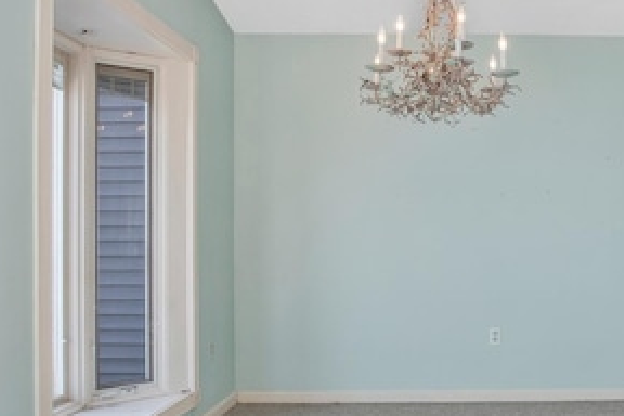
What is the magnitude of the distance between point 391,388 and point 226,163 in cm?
186

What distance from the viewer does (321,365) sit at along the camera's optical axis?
4281mm

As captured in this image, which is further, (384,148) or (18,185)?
(384,148)

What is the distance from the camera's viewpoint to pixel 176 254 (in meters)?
3.79

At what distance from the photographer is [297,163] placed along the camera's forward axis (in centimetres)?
435

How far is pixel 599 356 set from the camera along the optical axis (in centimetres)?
395

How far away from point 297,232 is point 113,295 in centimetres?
120

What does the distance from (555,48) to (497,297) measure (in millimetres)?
1739

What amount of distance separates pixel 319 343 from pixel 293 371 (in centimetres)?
26

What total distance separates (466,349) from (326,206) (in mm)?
1357

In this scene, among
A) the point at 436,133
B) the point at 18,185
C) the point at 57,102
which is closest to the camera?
the point at 18,185

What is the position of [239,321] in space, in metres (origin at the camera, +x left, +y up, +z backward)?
(0.46, -0.77, -4.39)

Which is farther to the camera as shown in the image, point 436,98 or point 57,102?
point 57,102

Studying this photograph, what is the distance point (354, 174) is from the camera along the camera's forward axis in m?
4.27

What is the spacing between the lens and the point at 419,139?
4181mm

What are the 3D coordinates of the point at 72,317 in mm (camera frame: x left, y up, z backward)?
(1189, -565, -3514)

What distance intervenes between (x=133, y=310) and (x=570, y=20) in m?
3.22

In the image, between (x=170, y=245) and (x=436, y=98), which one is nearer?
(x=436, y=98)

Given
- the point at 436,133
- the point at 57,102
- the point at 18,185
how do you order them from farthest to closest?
the point at 436,133, the point at 57,102, the point at 18,185

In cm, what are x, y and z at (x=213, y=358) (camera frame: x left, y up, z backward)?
(58, -93, -405)

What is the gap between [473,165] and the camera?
4.12 metres

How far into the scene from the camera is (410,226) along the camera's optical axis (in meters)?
4.18

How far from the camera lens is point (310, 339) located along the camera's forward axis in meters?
4.29
